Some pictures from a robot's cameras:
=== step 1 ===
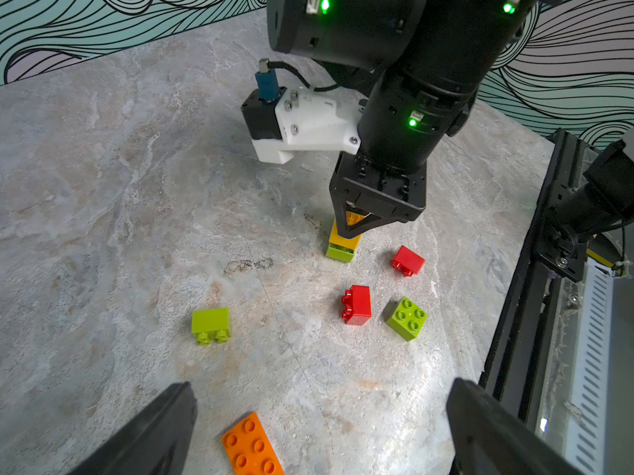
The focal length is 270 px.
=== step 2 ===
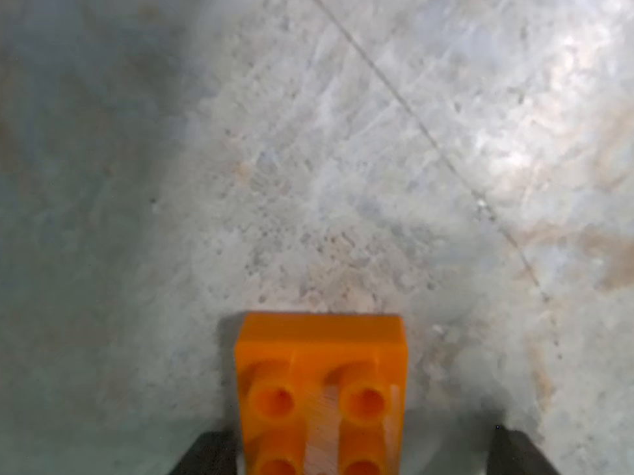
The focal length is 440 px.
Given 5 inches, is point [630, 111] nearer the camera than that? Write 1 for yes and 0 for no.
1
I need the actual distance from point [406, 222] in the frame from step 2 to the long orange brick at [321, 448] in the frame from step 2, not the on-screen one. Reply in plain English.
The actual distance between point [406, 222] in the frame from step 2 and the long orange brick at [321, 448] in the frame from step 2 is close to 1.7 inches.
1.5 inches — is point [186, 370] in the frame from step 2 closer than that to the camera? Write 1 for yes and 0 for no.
0
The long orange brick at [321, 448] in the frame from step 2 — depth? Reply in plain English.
In camera coordinates, the long orange brick at [321, 448] in the frame from step 2 has a depth of 3.5 inches.
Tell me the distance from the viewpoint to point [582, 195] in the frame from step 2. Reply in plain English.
In camera coordinates, point [582, 195] in the frame from step 2 has a depth of 3.0 inches.
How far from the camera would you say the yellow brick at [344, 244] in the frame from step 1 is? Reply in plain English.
The distance from the camera to the yellow brick at [344, 244] in the frame from step 1 is 12.3 inches.
